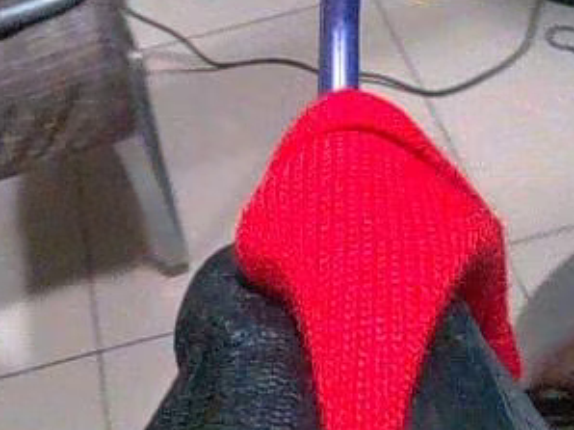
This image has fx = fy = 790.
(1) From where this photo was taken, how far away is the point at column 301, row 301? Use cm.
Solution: 6.6 centimeters or so.
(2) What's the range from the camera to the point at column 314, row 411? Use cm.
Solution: 6.2 centimeters or so.
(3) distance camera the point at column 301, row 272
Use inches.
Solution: Maybe 2.6 inches.
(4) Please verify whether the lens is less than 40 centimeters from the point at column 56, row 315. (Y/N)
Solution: N.
